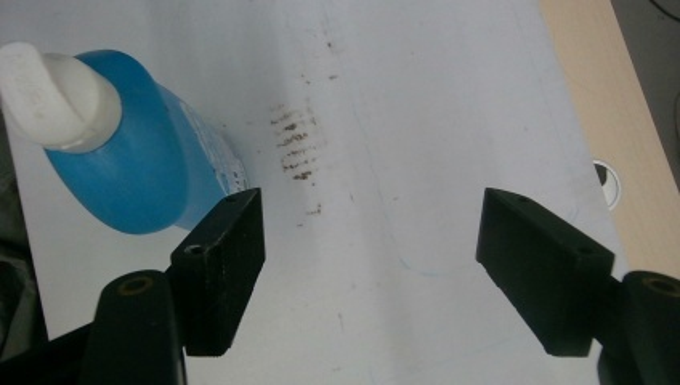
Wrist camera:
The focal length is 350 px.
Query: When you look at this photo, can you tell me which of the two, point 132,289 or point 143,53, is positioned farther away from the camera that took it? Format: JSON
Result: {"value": "point 143,53"}
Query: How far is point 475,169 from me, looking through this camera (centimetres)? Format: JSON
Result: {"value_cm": 31.8}
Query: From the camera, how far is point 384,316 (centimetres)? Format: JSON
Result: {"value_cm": 30.2}
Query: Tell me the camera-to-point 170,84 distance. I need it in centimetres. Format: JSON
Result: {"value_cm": 31.3}
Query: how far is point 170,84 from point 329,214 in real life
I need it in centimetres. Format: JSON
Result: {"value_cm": 18.5}
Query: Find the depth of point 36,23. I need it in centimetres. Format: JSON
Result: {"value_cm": 31.2}
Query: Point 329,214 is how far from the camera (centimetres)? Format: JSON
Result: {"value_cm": 30.8}
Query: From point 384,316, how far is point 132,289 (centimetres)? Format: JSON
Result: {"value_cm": 26.4}
